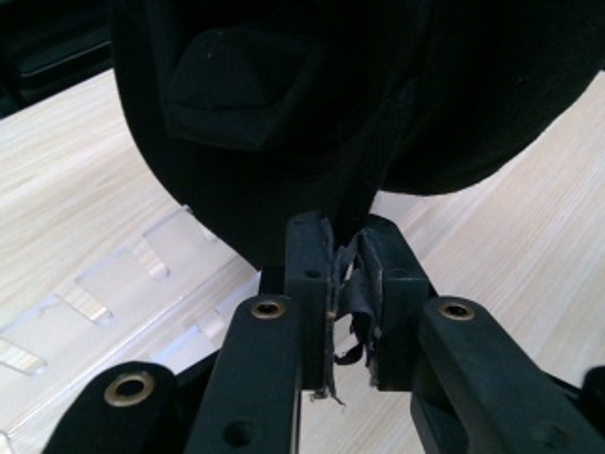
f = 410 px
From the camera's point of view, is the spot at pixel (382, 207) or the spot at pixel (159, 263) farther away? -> The spot at pixel (382, 207), I'd say.
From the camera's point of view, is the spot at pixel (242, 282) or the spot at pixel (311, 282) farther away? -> The spot at pixel (242, 282), I'd say.
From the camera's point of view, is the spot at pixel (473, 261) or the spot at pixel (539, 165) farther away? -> The spot at pixel (539, 165), I'd say.
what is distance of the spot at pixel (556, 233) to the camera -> Estimated at 28.8 cm.
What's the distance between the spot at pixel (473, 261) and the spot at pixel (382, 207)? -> About 7.5 cm apart.
